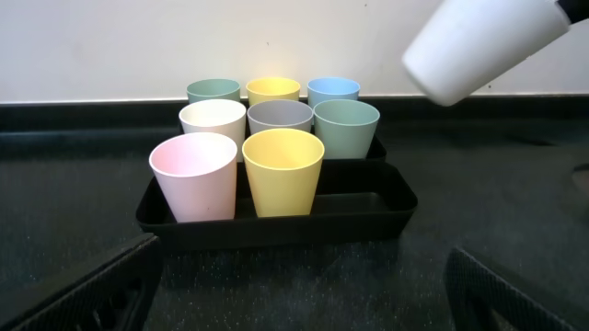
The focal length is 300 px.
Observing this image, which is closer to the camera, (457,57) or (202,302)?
(457,57)

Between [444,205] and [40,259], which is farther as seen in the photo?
[444,205]

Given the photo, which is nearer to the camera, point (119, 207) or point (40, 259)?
point (40, 259)

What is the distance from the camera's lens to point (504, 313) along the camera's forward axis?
2.51 inches

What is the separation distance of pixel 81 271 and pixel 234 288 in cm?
20.2

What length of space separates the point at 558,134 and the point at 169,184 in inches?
25.47

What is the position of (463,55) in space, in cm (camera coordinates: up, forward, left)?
(7.7, 20.7, -12.3)

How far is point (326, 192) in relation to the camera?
0.359 m

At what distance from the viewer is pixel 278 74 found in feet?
1.563

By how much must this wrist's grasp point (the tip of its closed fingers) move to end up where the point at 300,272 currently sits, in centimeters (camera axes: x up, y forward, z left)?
(-6.0, 17.1, -1.1)

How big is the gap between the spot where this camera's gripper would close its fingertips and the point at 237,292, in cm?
17.4

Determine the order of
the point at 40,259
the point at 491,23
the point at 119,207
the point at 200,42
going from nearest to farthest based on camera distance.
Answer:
the point at 491,23 < the point at 40,259 < the point at 119,207 < the point at 200,42

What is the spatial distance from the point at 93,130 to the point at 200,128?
29.7 centimetres

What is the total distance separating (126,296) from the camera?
0.086m

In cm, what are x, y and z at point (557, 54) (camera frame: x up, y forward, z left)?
(19.2, 51.0, -46.4)

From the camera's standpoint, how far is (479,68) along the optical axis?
0.211 meters

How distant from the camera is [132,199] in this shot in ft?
1.158

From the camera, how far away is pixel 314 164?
0.844 feet

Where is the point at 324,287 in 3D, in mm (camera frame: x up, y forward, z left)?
(-104, 255, -31)

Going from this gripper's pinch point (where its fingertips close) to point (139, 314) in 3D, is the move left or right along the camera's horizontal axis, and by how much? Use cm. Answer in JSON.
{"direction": "left", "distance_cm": 4.7}

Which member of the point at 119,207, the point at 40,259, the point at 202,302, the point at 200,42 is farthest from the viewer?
the point at 200,42

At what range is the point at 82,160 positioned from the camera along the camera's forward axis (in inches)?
16.81

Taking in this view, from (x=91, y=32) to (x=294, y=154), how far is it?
371mm

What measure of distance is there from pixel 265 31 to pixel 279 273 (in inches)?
13.70

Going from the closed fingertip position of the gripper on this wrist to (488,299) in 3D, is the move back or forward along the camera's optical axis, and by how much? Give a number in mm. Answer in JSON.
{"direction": "back", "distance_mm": 27}

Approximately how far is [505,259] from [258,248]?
23.5cm

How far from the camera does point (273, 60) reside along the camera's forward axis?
1.525 ft
